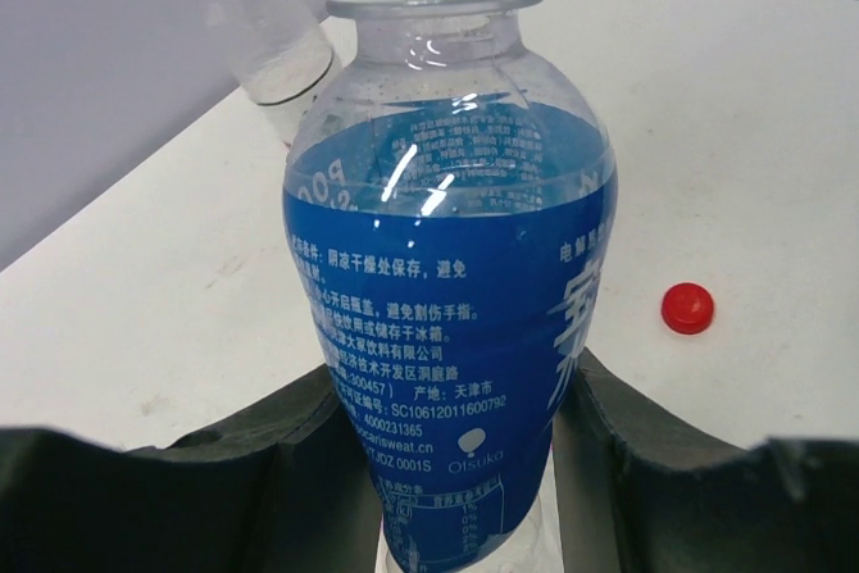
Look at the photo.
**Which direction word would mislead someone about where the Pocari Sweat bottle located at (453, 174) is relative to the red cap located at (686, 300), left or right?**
Right.

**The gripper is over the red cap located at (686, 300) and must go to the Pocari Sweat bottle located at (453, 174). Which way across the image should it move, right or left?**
Left.

